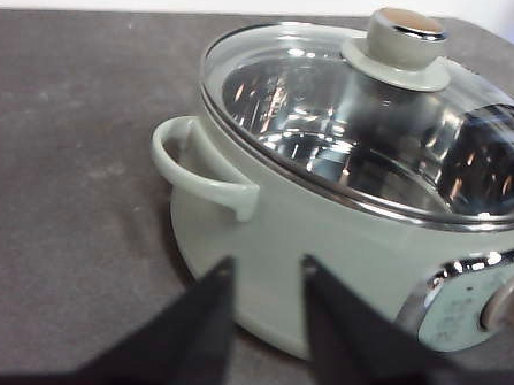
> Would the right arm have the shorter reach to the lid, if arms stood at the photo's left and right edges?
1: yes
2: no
1
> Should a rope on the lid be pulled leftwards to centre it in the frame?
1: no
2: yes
2
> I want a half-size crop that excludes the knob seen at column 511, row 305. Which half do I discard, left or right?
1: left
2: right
2
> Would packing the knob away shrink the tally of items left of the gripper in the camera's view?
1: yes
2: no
2
